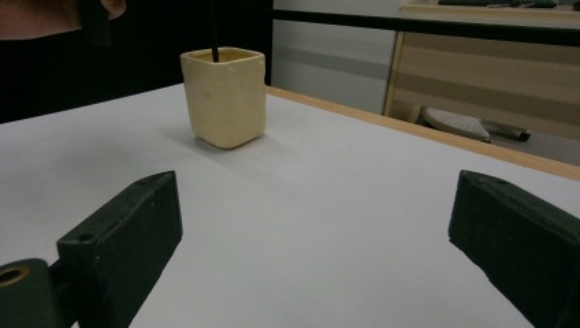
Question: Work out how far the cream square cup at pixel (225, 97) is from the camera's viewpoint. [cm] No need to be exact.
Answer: 34

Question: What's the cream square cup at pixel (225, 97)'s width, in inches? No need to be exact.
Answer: 4

